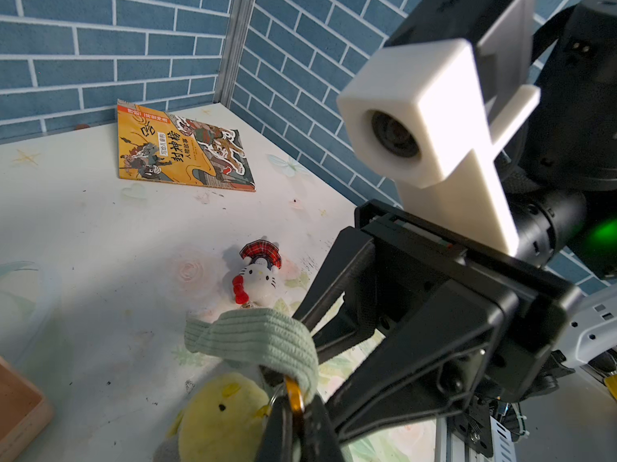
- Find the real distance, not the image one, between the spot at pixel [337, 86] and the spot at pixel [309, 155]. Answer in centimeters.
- about 16.5 cm
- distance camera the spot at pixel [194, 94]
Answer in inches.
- about 26.6 in
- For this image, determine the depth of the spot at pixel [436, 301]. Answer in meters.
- about 0.105 m
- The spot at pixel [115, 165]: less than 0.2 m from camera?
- nope
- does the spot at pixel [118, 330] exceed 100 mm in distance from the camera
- yep
